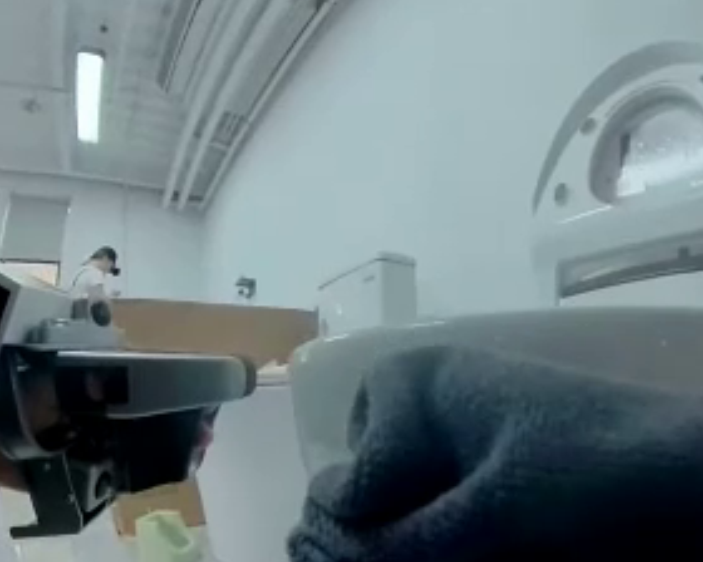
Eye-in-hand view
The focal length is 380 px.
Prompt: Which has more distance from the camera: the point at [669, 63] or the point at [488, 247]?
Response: point at [488, 247]

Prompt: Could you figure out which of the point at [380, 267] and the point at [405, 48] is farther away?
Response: point at [405, 48]

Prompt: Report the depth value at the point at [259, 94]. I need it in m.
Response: 2.94

